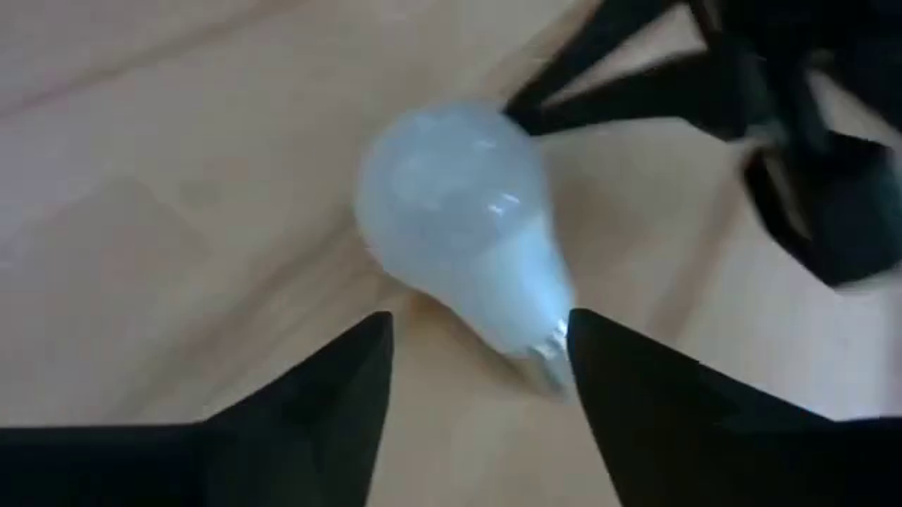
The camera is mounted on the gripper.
1. Looking at the wrist feed, should the fingers be moved up or down to point at the lightbulb?
up
2. How far is the lightbulb beyond where the jaws currently end, along the gripper axis (millimetres)?
28
3. In which direction and by how much should the end effector translate sideways to align with the lightbulb (millimetres)? Count right as positive.
-9
